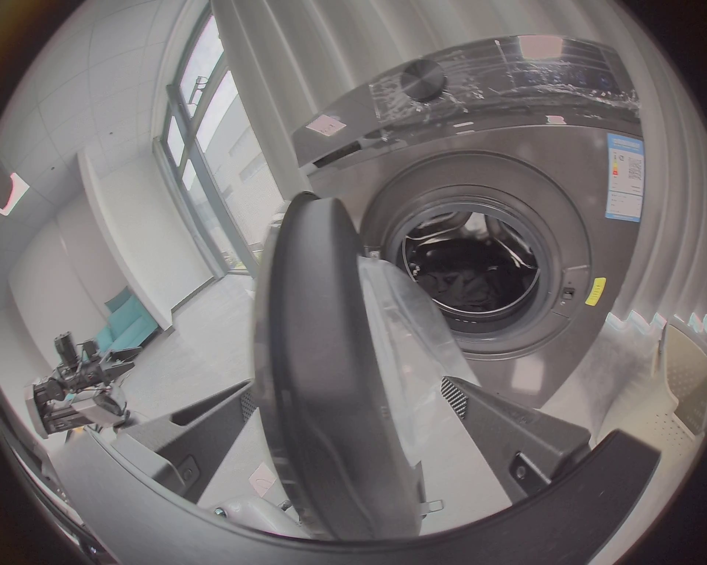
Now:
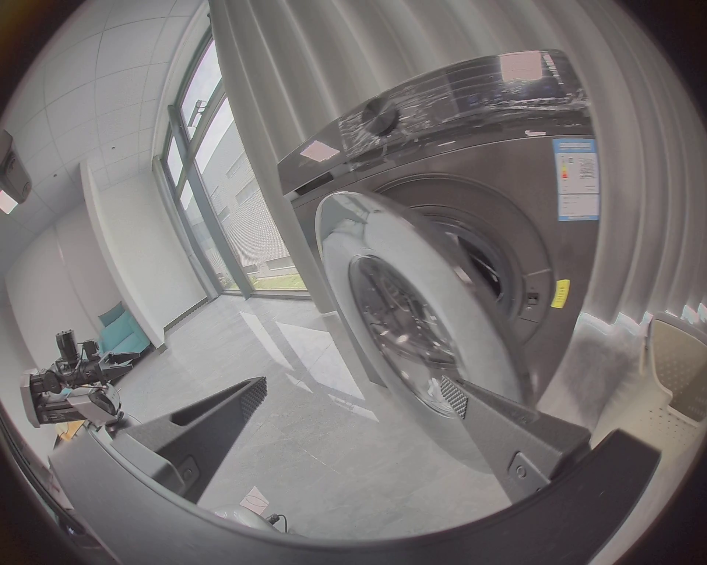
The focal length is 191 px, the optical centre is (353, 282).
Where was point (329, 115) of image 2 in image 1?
[345, 86]
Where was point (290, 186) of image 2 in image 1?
[308, 157]
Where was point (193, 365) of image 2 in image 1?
[202, 346]
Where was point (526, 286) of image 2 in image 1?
[564, 280]
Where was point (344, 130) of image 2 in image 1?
[376, 94]
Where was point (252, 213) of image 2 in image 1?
[258, 190]
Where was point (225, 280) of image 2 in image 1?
[231, 259]
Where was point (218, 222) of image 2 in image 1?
[223, 201]
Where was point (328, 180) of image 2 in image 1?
[354, 150]
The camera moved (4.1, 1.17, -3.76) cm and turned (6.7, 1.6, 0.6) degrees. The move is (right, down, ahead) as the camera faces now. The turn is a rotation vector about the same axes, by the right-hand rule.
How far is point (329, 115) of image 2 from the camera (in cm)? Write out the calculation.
In image 1: (345, 86)
Lens distortion: too large to triangulate
Depth by eye ~ 61.4 cm
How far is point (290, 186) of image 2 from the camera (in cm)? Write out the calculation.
In image 1: (308, 157)
Lens distortion: too large to triangulate
Depth by eye ~ 40.1 cm
